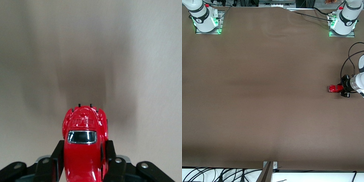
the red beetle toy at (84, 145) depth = 0.124 metres
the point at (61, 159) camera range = 0.138 metres
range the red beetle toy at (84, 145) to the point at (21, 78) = 0.122 metres
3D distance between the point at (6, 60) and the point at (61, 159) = 0.136 metres
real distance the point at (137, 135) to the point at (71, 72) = 0.110 metres
